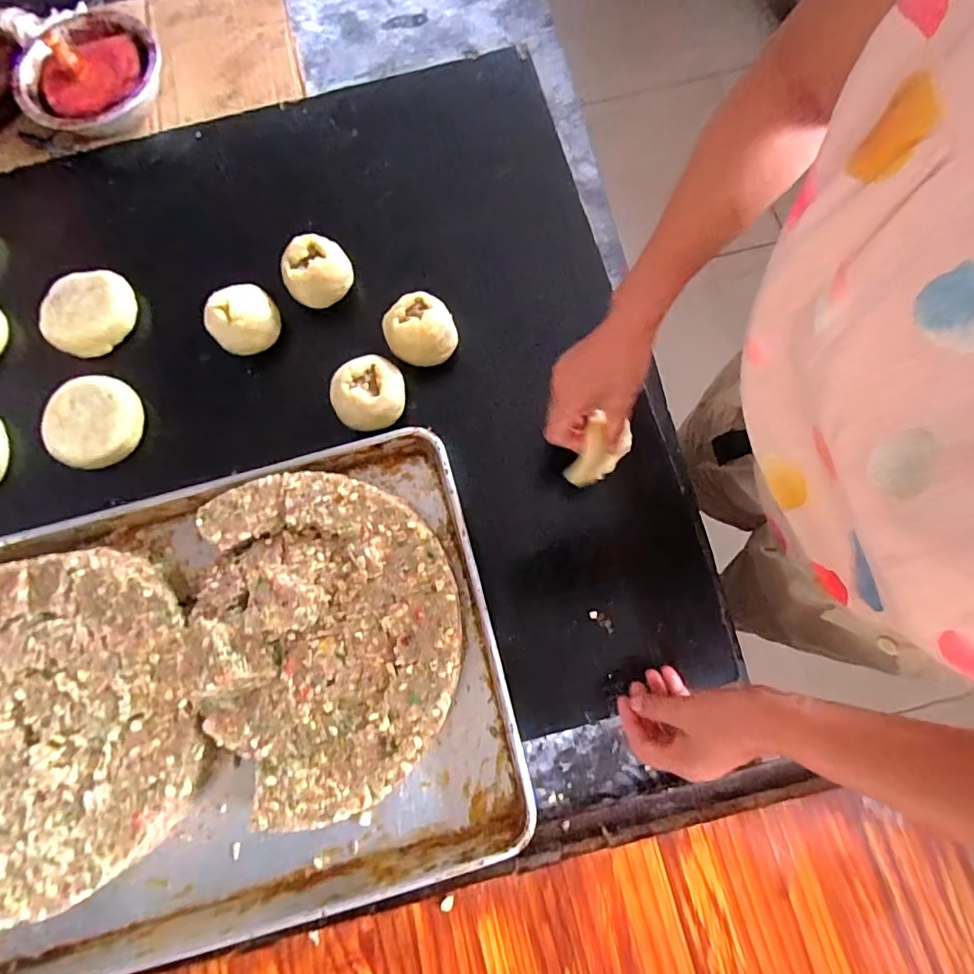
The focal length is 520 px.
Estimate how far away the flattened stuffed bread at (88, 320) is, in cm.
61.4
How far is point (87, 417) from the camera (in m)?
0.573
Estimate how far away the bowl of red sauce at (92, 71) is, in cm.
69.4
